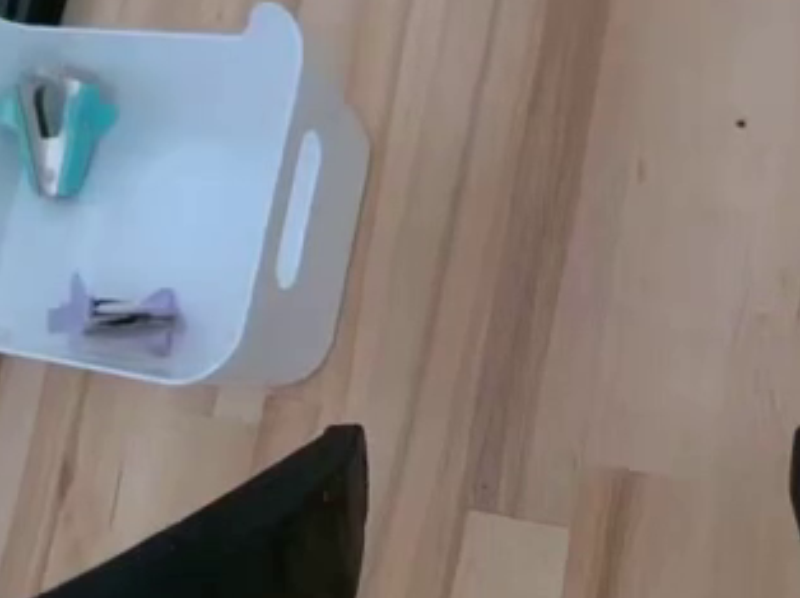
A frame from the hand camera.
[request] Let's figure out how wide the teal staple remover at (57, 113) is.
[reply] 1.8 inches
